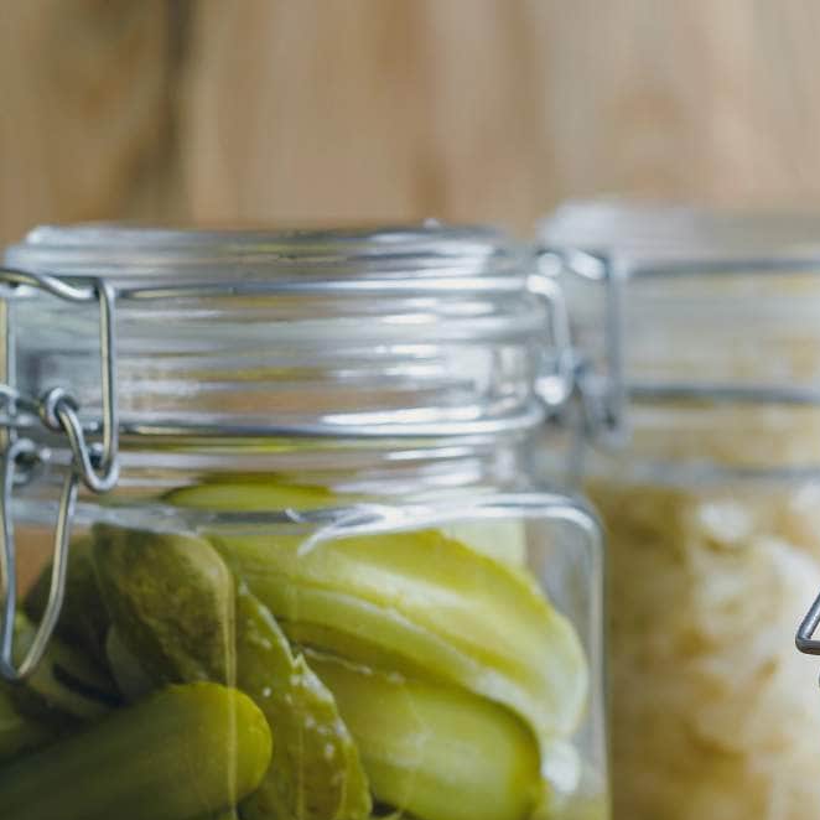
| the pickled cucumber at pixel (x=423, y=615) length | 6.7 centimetres |
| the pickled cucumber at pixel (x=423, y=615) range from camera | 51.2 centimetres |
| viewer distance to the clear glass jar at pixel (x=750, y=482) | 58.3 centimetres |
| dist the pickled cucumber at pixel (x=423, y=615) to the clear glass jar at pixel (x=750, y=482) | 9.3 centimetres |
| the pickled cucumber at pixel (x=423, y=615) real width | 2.4 centimetres |
